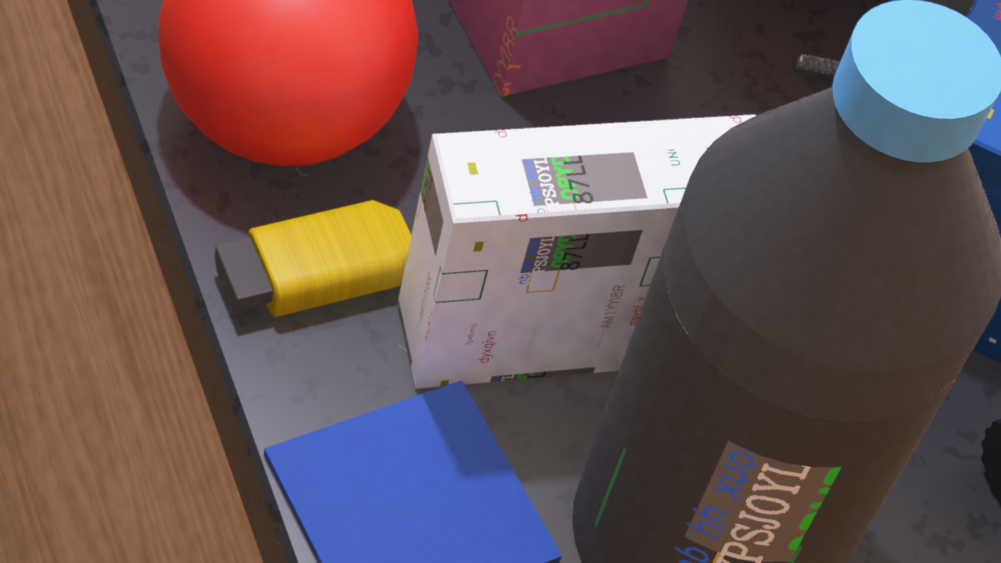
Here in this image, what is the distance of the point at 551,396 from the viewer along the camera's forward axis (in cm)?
57.9

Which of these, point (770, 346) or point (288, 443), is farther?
point (288, 443)

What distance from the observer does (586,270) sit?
1.782 ft

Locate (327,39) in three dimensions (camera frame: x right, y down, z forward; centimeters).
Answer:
(-4.5, -6.3, 56.4)

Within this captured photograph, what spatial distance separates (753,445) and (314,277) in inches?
5.98

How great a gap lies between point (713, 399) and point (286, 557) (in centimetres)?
13.2

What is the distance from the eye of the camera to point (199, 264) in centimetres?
58.6

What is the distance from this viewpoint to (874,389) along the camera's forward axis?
44.6cm

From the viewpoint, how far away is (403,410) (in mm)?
565

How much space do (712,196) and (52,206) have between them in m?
1.073

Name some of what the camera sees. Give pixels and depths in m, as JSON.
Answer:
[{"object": "tile", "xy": [410, 487], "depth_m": 0.552}, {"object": "box", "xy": [541, 245], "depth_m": 0.530}]

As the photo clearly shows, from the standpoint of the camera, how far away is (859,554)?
1.854 ft

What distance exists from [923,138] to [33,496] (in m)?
1.007

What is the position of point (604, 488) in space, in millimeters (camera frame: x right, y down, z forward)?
(25, 50, 525)

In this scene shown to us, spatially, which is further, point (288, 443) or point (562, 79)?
point (562, 79)

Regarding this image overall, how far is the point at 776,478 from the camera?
474mm

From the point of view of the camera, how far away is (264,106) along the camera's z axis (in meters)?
0.568

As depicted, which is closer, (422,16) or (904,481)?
(904,481)
